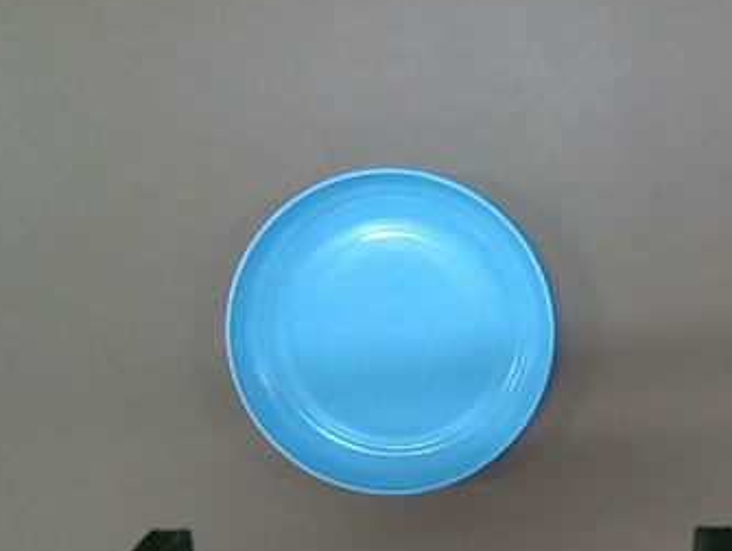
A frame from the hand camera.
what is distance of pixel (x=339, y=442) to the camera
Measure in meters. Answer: about 0.541 m
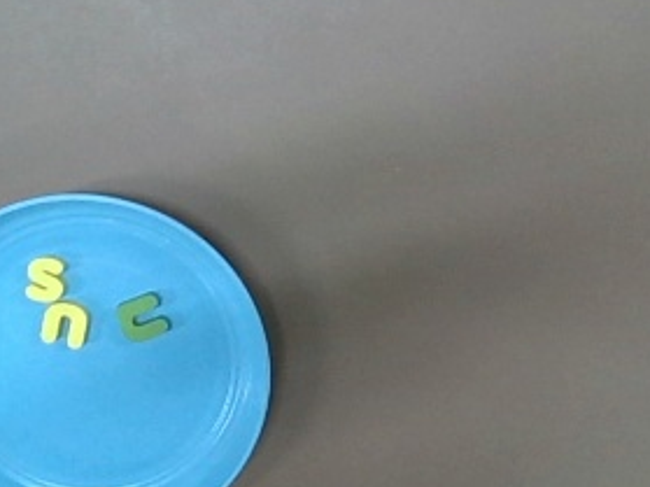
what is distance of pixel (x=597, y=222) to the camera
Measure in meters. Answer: about 0.507 m
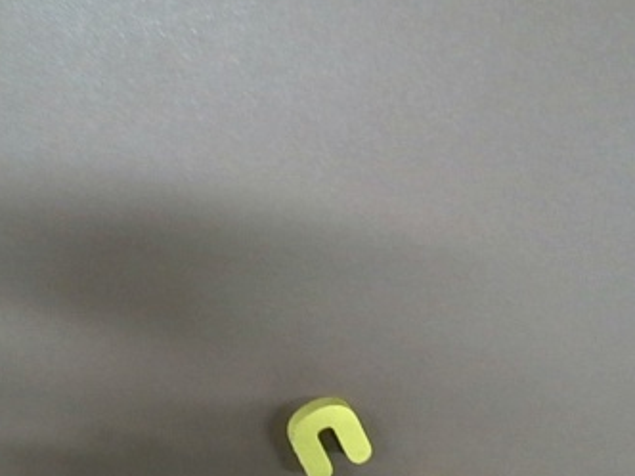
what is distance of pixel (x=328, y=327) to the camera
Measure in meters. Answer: about 0.243 m
